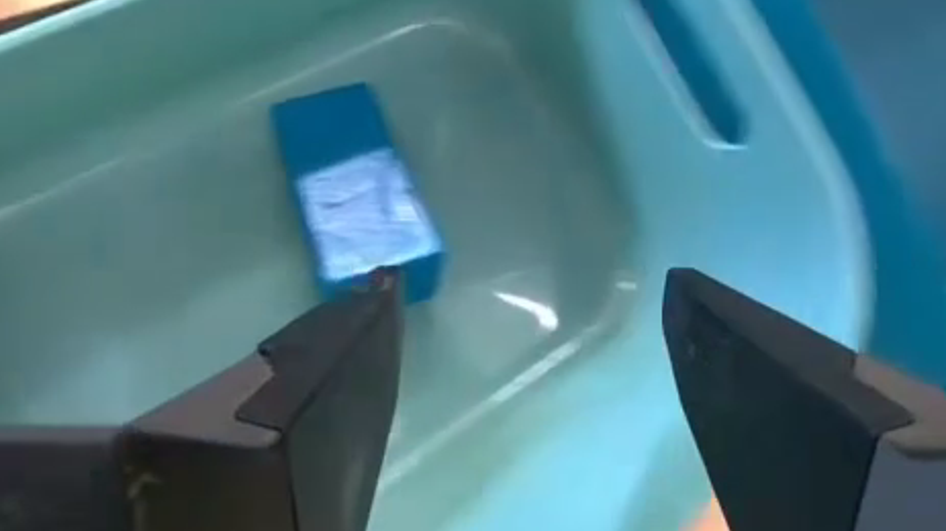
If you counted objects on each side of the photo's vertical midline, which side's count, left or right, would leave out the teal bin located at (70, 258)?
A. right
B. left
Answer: A. right
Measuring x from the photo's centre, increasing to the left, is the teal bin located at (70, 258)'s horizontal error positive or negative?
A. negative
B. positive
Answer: B. positive
